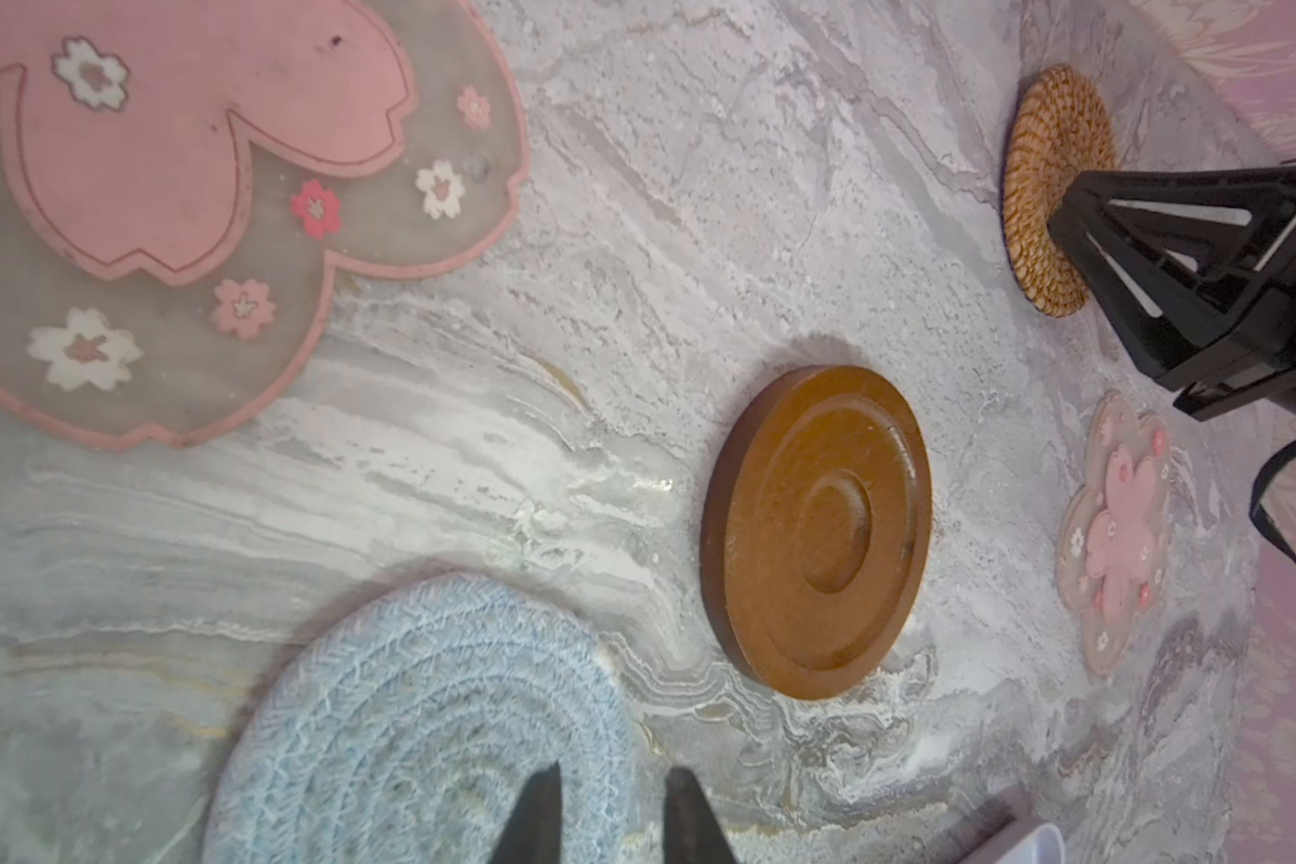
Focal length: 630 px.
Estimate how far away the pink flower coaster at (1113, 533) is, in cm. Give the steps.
Actual size ≈ 14.7 cm
Edges: (1087, 665), (1145, 414)
Apparent size = √((1145 - 1087)² + (665 - 414)²) = 258 px
Distance from the camera = focal length · actual size / apparent size = 630 · 14.7 / 258 = 35.9 cm
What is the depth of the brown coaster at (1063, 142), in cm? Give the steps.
Actual size ≈ 10.6 cm
Edges: (1032, 300), (1078, 72)
Apparent size = √((1078 - 1032)² + (300 - 72)²) = 233 px
Distance from the camera = focal length · actual size / apparent size = 630 · 10.6 / 233 = 28.7 cm
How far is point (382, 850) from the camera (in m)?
0.145
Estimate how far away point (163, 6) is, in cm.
11.7
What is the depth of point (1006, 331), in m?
0.290
